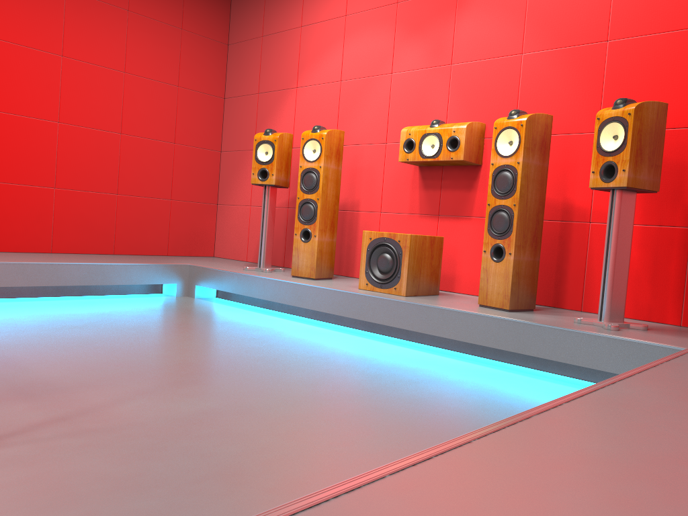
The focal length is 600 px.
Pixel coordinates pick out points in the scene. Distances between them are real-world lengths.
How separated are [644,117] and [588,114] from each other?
0.70 m

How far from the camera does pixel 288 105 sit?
5.02m

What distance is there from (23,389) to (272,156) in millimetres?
2704

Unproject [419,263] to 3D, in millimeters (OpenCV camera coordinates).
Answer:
(442, 29, 3484)

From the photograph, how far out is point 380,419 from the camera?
1.94 metres

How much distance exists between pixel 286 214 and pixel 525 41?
2319mm

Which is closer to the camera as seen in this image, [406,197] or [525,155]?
[525,155]

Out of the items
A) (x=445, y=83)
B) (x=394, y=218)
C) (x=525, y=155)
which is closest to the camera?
(x=525, y=155)

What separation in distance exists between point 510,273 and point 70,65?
366 centimetres

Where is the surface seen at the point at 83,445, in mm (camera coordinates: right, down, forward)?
(-670, 483, 1534)

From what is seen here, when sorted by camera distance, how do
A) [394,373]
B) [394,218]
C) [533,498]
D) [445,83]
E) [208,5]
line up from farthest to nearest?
[208,5]
[394,218]
[445,83]
[394,373]
[533,498]

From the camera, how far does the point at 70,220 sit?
4.67m

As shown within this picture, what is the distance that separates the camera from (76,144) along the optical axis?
15.3 feet

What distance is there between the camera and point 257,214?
527cm

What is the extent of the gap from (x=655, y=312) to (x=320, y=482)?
7.78ft

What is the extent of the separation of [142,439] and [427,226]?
9.10 ft

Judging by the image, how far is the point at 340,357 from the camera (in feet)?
9.32

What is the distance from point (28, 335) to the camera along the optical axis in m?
2.78

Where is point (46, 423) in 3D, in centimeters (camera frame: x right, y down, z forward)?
(-84, 46, 167)

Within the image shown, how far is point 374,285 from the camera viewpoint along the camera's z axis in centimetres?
356

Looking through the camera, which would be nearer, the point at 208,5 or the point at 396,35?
the point at 396,35

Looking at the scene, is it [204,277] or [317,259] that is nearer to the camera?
[317,259]

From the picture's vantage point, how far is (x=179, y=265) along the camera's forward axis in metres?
4.51
